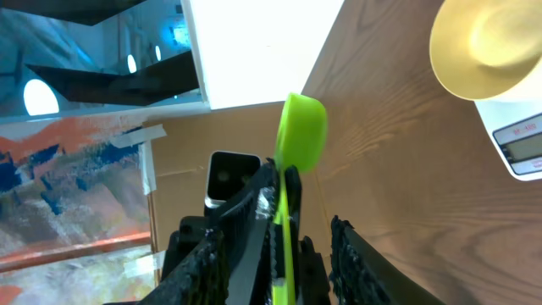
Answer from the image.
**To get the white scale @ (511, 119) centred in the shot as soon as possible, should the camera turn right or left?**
right

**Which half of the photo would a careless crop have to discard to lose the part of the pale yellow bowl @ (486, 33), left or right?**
right

